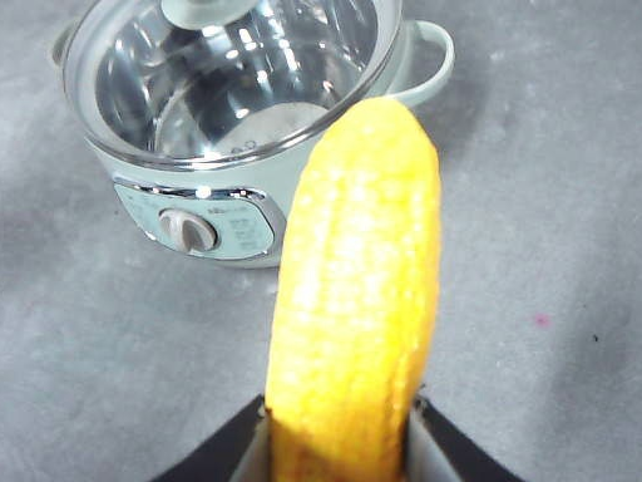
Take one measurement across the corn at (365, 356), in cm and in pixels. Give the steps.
Real size ≈ 3.2 cm
Endpoints: (271, 344), (424, 364)
Apparent size = √((424 - 271)² + (364 - 344)²) = 154 px
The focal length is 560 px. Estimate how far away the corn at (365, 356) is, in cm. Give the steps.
Distance = focal length · real size / apparent size = 560 · 3.2 / 154 = 11.6 cm
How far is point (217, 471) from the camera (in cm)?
9.3
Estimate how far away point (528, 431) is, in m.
0.37
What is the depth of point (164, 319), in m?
0.45
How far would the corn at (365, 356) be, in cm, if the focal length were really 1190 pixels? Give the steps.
Distance = focal length · real size / apparent size = 1190 · 3.2 / 154 = 24.7 cm
